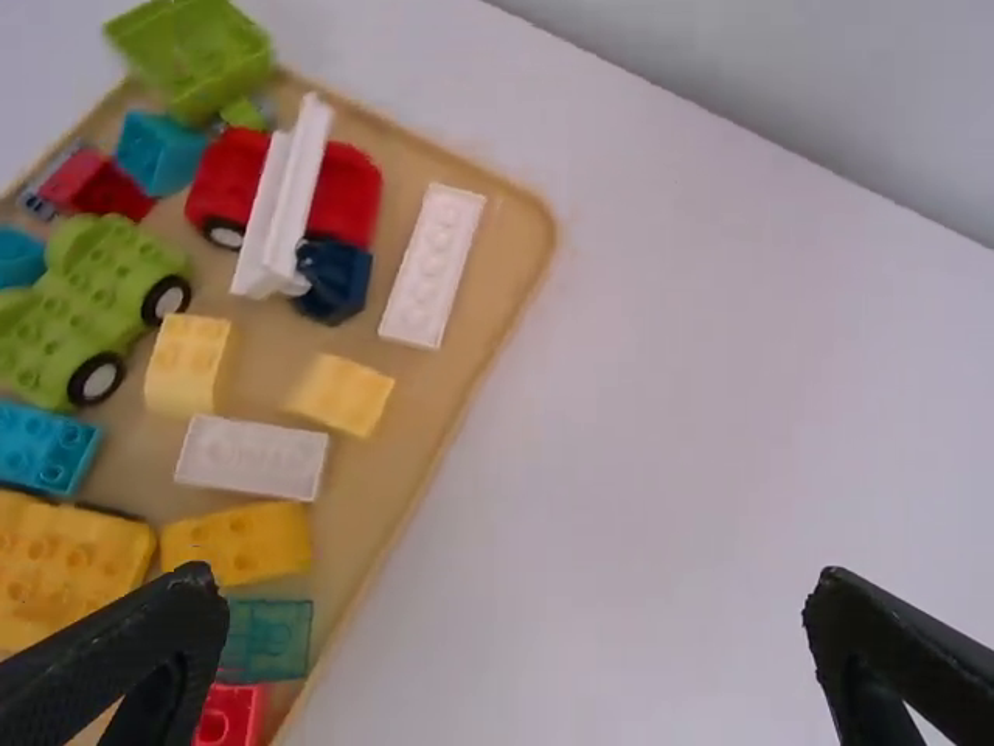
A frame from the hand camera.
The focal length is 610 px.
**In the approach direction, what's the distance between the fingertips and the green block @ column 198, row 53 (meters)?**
Roughly 0.308 m.

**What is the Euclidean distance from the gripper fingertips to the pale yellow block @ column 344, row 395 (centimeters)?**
Roughly 21.0 cm.

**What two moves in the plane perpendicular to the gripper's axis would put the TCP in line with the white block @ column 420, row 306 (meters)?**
Left 0.048 m; down 0.033 m.

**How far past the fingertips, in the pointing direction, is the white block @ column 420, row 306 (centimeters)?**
Roughly 23.2 cm.

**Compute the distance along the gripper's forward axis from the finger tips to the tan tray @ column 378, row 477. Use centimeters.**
Roughly 17.4 cm.

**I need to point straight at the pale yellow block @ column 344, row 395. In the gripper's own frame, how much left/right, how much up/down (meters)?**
Left 0.079 m; down 0.061 m.

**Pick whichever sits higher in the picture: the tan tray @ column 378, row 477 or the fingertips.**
The tan tray @ column 378, row 477.

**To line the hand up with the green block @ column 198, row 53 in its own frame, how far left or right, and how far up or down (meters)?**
Left 0.174 m; up 0.088 m.

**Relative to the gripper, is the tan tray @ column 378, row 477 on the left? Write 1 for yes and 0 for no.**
1

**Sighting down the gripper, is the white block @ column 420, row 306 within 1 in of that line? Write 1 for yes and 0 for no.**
0

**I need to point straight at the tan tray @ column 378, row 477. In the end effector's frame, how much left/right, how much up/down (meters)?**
Left 0.065 m; down 0.101 m.

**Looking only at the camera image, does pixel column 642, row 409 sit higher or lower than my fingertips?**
Higher.

